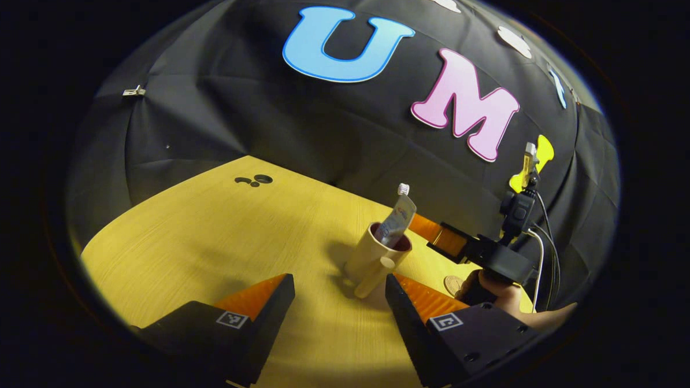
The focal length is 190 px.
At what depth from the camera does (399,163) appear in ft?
1.675

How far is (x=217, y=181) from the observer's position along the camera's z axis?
349 millimetres

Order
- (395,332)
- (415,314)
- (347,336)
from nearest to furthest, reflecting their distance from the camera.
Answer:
(415,314) < (347,336) < (395,332)

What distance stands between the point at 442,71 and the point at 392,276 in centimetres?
53.8

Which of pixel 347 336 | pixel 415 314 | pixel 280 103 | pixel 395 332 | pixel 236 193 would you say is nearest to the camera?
pixel 415 314

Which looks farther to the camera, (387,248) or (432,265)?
(432,265)

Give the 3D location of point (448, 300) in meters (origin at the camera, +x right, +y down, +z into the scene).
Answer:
(0.067, 0.077, 0.087)

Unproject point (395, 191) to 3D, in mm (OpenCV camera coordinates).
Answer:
(159, -11, 565)

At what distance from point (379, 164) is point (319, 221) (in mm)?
263

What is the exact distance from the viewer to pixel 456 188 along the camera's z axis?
1.761 feet

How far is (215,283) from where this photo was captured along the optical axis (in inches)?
6.16

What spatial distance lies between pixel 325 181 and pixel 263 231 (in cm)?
32.0

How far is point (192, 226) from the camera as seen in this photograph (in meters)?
0.211

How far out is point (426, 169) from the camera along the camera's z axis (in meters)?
0.510

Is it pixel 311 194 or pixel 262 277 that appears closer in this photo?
pixel 262 277

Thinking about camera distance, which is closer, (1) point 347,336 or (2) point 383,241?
(1) point 347,336

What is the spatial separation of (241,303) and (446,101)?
0.578 metres

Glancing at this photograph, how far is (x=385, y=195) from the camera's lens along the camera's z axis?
576 millimetres

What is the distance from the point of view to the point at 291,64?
1.134 ft

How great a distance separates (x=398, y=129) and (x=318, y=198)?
0.295m

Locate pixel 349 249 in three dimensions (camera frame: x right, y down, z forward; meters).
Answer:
(0.008, 0.116, 0.326)

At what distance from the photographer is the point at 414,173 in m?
0.522

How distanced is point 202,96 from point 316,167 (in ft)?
1.500
